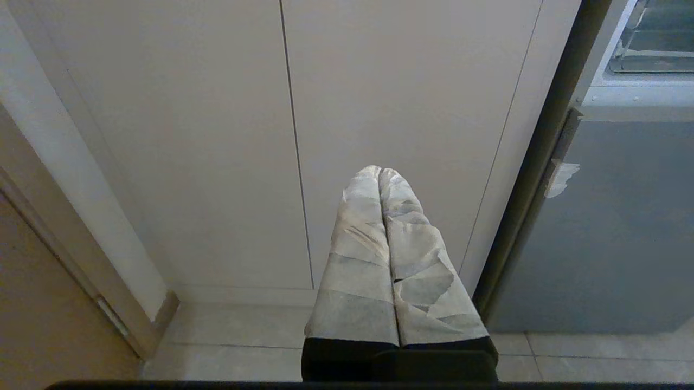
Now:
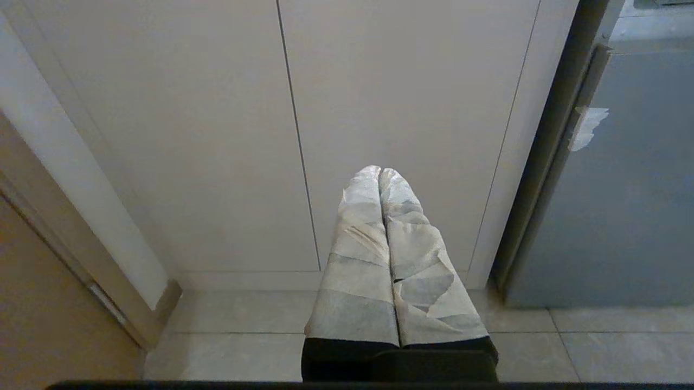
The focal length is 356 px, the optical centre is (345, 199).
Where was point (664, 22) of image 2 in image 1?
[629, 92]
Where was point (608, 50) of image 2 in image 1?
[579, 115]
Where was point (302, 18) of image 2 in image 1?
[308, 67]
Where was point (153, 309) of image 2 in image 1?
[152, 320]
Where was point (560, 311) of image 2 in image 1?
[536, 335]
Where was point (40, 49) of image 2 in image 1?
[63, 81]
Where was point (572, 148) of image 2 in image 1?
[548, 195]
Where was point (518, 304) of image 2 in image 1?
[497, 328]
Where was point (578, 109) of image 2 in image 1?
[554, 161]
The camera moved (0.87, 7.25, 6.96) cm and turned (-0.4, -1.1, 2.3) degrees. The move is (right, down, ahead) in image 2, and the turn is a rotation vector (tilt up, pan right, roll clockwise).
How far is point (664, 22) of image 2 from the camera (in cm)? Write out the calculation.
Match in image 1: (629, 92)
Lens distortion: small
With the camera's turn undone = (629, 92) rotated by (0.4, 1.1, -2.3) degrees = (636, 76)
Shift in y = 76 - 22 = 54 px
Pixels from centre = 76 - 199 = -123 px
Depth = (focal length * move down - pixels from centre * move ahead) / shift = (356 * 7.25 - (-123) * 6.96) / 54 = (2581 - (-856.08)) / 54 = 3437.08 / 54 = 63.6 cm
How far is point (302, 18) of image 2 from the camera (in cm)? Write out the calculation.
Match in image 1: (308, 67)
Lens distortion: small
With the camera's turn undone = (308, 67) rotated by (0.4, 1.1, -2.3) degrees = (309, 66)
Shift in y = 66 - 18 = 48 px
Pixels from centre = 66 - 199 = -133 px
Depth = (focal length * move down - pixels from centre * move ahead) / shift = (356 * 7.25 - (-133) * 6.96) / 48 = (2581 - (-925.68)) / 48 = 3506.68 / 48 = 73.1 cm
